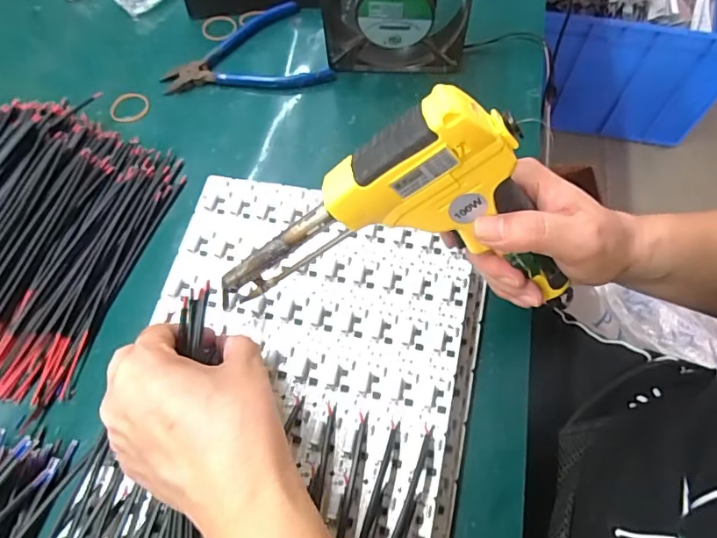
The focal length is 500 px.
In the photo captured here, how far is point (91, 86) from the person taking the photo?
47.2 centimetres

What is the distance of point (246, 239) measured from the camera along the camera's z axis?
350 millimetres

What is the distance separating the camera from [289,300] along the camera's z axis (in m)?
0.327

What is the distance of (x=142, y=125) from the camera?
0.442 meters

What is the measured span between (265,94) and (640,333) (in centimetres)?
46.3

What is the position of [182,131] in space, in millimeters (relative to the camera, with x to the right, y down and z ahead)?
(-153, -119, 439)

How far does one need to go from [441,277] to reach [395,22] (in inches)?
8.77

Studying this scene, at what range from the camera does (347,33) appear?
0.461 m

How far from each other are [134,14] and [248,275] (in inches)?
15.24

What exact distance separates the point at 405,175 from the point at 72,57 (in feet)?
1.417

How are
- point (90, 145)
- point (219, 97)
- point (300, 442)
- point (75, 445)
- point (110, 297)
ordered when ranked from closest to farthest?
1. point (300, 442)
2. point (75, 445)
3. point (110, 297)
4. point (90, 145)
5. point (219, 97)

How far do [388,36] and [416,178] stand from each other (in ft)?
0.812

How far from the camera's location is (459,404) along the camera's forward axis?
318 millimetres

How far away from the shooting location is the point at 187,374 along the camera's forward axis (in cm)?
23.4

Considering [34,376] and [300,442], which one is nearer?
[300,442]

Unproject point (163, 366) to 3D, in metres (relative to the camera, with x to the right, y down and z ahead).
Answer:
(-0.089, 0.045, 0.233)

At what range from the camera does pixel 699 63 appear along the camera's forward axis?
1.179 meters

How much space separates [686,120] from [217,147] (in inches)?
55.87

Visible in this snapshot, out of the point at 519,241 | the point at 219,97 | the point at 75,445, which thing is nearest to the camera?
the point at 519,241

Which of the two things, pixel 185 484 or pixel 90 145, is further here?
pixel 90 145

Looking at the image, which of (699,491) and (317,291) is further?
(317,291)

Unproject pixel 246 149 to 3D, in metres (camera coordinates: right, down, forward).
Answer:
(-0.095, -0.101, 0.431)

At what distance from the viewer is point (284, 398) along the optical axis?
0.301m
